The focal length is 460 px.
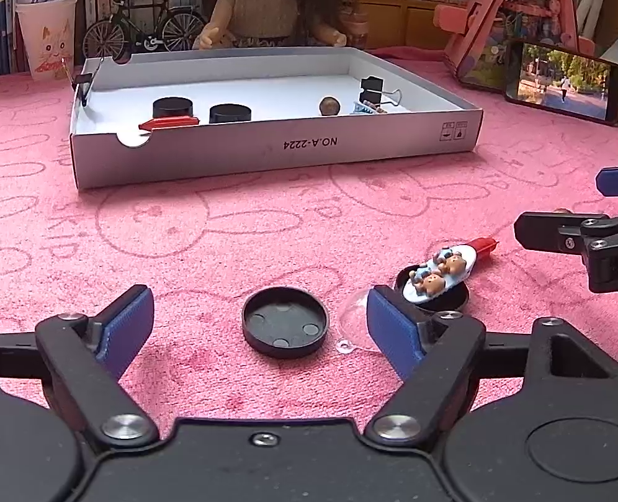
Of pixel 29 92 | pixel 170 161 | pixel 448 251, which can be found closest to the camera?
pixel 448 251

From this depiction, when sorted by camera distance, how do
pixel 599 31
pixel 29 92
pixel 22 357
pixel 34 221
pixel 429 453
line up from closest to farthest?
pixel 429 453, pixel 22 357, pixel 34 221, pixel 29 92, pixel 599 31

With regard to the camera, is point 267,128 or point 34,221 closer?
point 34,221

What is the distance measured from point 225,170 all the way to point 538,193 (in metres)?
0.222

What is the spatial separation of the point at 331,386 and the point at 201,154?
0.542ft

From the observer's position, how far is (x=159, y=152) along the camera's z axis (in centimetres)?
25.5

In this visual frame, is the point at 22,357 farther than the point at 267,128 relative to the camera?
No

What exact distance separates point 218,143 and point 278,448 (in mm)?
230

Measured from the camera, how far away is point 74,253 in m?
0.205

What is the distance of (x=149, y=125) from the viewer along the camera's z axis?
31.8 cm

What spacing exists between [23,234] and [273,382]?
154 millimetres

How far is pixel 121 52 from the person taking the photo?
1.681ft

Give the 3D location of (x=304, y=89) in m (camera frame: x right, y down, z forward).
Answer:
(-0.003, -0.166, 0.456)

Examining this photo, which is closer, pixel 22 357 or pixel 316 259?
pixel 22 357

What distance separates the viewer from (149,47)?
537 mm

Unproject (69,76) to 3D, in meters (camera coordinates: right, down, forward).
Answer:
(-0.281, -0.199, 0.464)

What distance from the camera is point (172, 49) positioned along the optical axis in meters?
0.547

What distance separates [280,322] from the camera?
0.182 metres

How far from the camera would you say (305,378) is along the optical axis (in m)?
0.164

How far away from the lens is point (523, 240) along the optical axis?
215 millimetres

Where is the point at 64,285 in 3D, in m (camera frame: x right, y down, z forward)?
(-0.107, 0.018, 0.185)

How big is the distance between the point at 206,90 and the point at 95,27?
23.1cm

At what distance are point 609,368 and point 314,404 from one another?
0.100 meters
